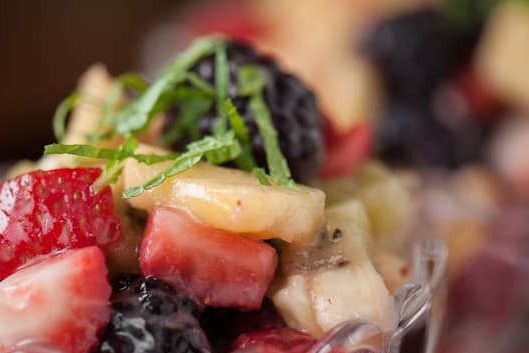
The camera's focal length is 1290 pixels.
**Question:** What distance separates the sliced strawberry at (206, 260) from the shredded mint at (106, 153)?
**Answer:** approx 2.3 cm

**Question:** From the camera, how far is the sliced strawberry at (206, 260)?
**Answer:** Somewhere near 18.4 cm.

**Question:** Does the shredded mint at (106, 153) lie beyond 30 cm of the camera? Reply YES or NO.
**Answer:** NO

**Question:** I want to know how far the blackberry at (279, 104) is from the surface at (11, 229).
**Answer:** They're about 4.8 cm apart.

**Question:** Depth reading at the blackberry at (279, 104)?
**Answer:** I'd say 20.4 cm.

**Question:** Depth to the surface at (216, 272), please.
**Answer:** Roughly 18.4 cm.

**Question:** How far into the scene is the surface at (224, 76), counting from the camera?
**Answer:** 20.7 cm or so.

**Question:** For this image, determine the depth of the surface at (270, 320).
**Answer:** The camera is 18.8 cm from the surface at (270, 320).

